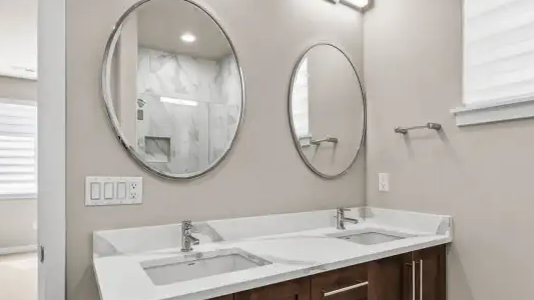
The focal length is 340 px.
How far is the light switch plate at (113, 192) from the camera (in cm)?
135.0
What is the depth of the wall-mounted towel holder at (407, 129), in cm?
188.2
